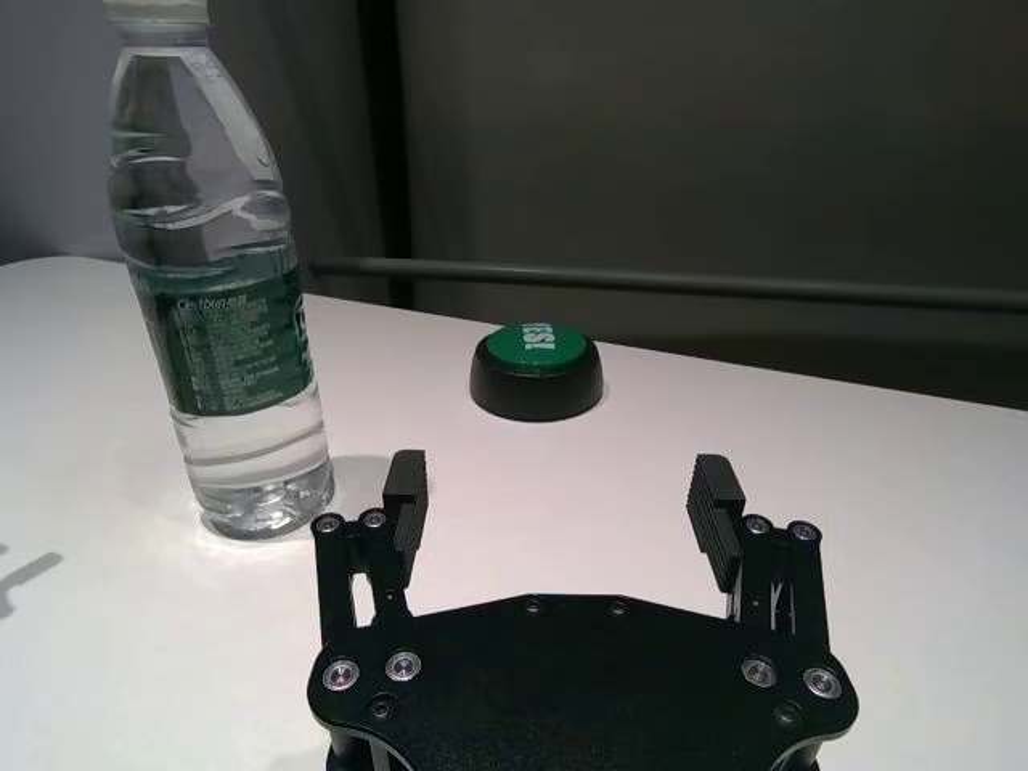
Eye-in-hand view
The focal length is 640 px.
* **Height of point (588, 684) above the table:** 10.4 centimeters
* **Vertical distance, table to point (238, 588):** 0.0 centimeters
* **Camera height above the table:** 19.3 centimeters
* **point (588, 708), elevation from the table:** 10.4 centimeters
